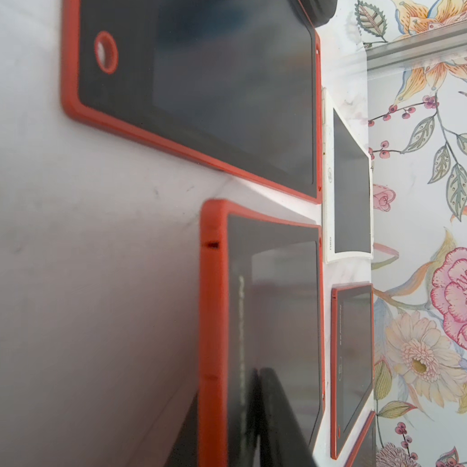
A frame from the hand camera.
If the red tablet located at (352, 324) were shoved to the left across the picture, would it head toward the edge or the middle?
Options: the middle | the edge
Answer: the middle
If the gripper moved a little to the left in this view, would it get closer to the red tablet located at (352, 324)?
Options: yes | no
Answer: no
